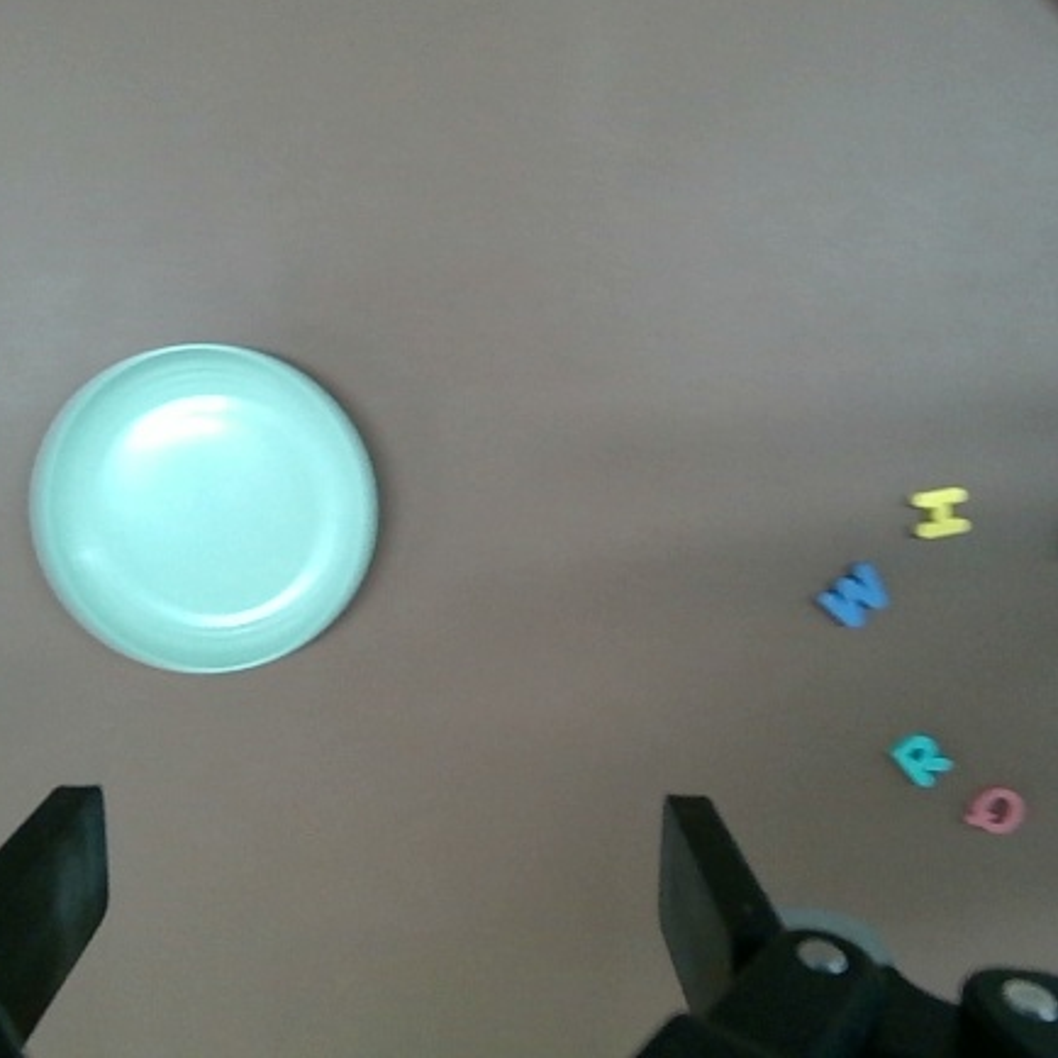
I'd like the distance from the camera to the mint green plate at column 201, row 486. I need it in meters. The depth is 0.586 m.
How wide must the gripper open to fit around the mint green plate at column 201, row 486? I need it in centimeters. I'd put it at 20.4 cm.
